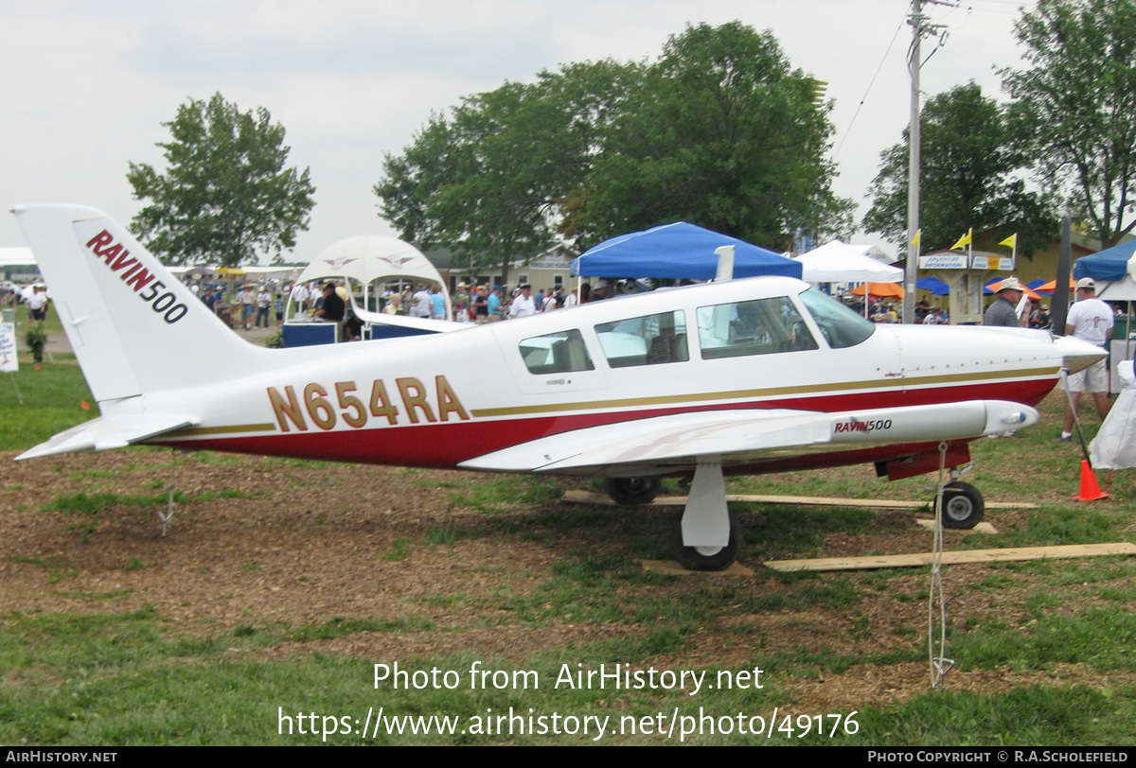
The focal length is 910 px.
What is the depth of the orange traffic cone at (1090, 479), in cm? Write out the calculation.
Opposite edges: (1087, 459), (1087, 502)
True size ≈ 40.3 cm
Size in pixels = 502 - 459 = 43 px
Distance from the camera = focal length × true size / size in pixels = 910 × 40.3 / 43 = 852.9 cm
